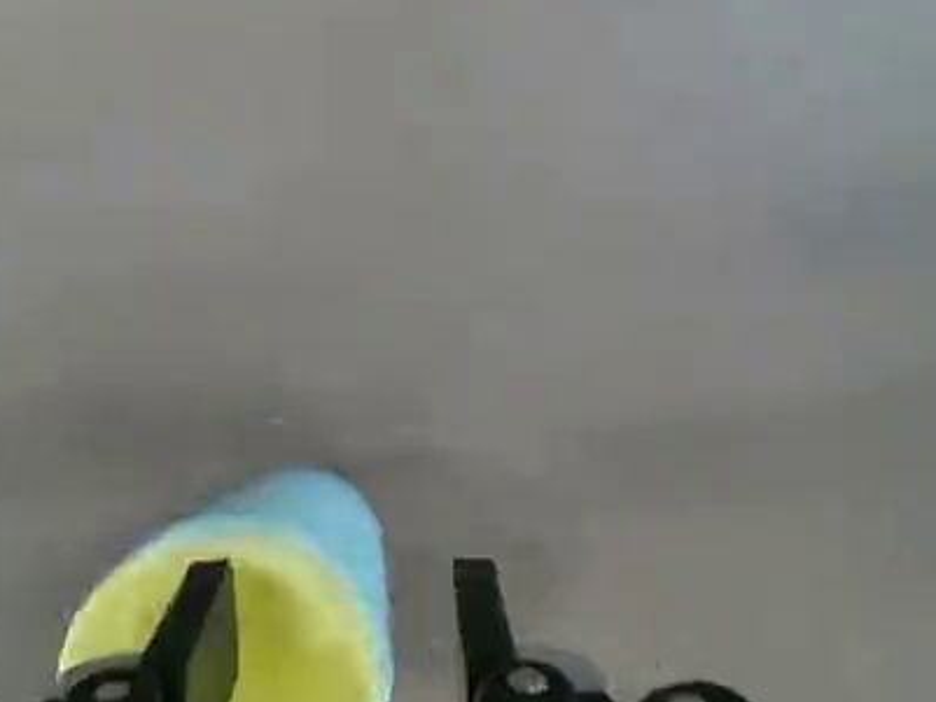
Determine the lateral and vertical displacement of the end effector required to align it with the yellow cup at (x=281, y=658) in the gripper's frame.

Left 0.017 m; down 0.032 m

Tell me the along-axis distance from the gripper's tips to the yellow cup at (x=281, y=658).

0.035 m

